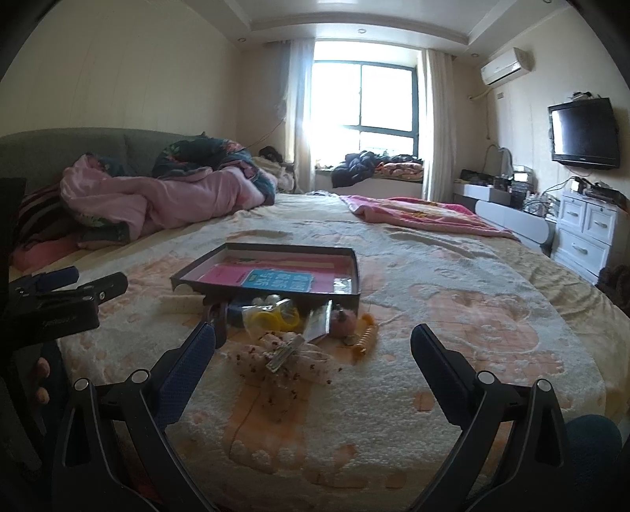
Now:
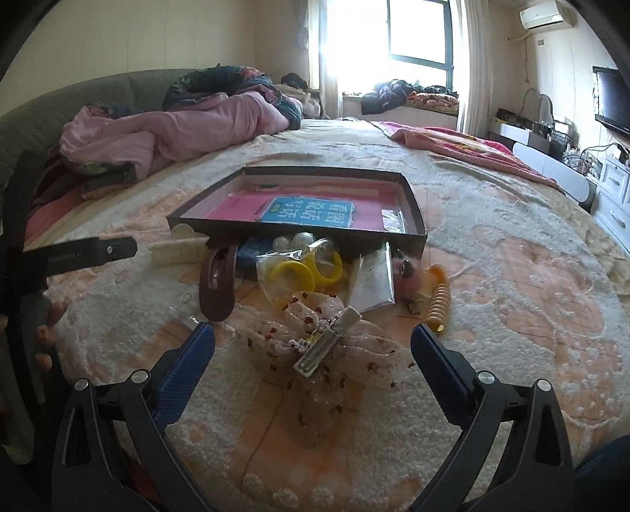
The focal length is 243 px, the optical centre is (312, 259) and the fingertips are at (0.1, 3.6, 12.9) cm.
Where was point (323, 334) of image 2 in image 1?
[283, 349]
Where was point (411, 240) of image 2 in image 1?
[348, 298]
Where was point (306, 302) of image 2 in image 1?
[273, 334]
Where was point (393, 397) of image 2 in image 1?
[331, 392]
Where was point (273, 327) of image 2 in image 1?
[253, 347]
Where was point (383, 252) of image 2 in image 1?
[326, 306]
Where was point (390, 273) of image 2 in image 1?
[328, 318]
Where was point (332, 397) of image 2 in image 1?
[289, 385]
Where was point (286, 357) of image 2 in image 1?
[261, 363]
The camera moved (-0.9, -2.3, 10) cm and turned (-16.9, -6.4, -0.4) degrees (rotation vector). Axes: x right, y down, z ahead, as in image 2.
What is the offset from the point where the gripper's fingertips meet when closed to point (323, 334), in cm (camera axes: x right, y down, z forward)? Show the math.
Same point in image 1: (283, 349)
Lens distortion: too large to triangulate
Depth: about 12.9 cm
Right of the camera: about 0.6 cm
Down from the camera: about 4.2 cm
From the fingertips = (right, down, depth) - fingertips = (0.6, 4.2, 12.9) - (0.1, 3.6, 12.9) = (0.5, 0.6, 0.0) cm
Between the fingers? yes
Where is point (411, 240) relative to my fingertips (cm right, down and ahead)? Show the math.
Same point in image 1: (348, 298)
Lens distortion: too large to triangulate
Depth: about 21.5 cm
Right of the camera: about 9.3 cm
Down from the camera: about -1.8 cm
From the fingertips = (right, down, depth) - fingertips = (9.3, -1.8, 21.5) - (0.1, 3.6, 12.9) = (9.2, -5.4, 8.6) cm
Between the fingers? no
